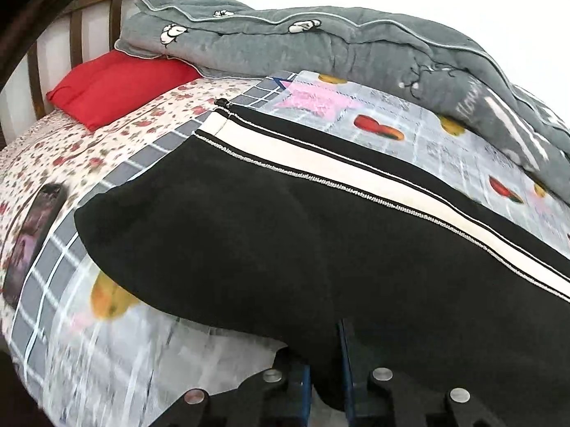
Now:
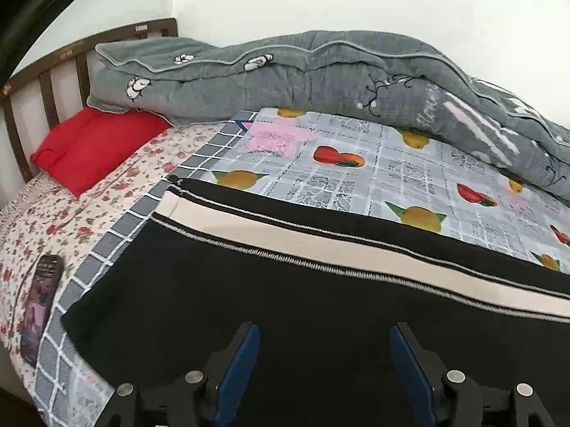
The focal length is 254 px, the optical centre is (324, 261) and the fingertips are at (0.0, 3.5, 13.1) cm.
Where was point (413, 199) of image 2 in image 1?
[450, 181]
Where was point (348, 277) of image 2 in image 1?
[398, 211]
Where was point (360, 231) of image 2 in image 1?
[411, 178]
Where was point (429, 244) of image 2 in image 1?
[470, 206]
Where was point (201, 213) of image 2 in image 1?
[249, 137]
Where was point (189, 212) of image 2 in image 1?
[237, 134]
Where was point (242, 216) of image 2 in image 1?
[293, 144]
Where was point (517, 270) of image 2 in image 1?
[541, 250]
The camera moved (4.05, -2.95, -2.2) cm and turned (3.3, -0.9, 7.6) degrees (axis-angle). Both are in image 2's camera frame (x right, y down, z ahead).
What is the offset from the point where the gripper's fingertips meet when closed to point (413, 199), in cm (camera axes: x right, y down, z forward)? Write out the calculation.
Same point in image 1: (450, 181)
Lens distortion: too large to triangulate
Depth ~ 32.3 cm
Right of the camera ~ 12.1 cm
Down from the camera ~ -8.4 cm
Offset = (right, down, depth) - fingertips = (12.1, -8.4, 32.3) - (0.0, 3.5, 13.1) = (12.1, -11.9, 19.2) cm
Between the fingers? no
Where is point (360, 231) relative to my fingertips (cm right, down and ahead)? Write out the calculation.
Same point in image 1: (411, 178)
Lens distortion: too large to triangulate
Depth ~ 24.4 cm
Right of the camera = (x - centre x) * depth / focal length = (360 - 324) * 24.4 / 254 = 3.5 cm
Down from the camera = (y - centre y) * depth / focal length = (231 - 261) * 24.4 / 254 = -2.9 cm
Offset = (right, down, depth) - fingertips = (3.5, -2.9, 24.4) - (0.0, 3.5, 13.1) = (3.5, -6.4, 11.3) cm
Between the fingers? no
